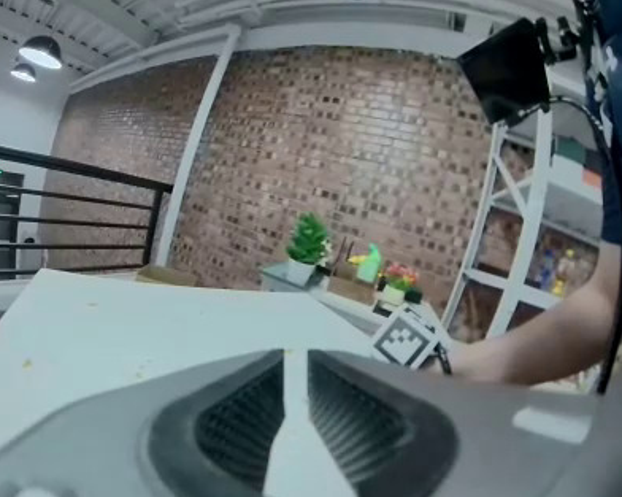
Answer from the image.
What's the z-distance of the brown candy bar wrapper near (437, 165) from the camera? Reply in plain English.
No brown candy bar wrapper in view, so I can't say.
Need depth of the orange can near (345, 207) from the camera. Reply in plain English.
I can't find the orange can in this picture.
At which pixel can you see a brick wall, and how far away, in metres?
(324, 164), 1.53 m
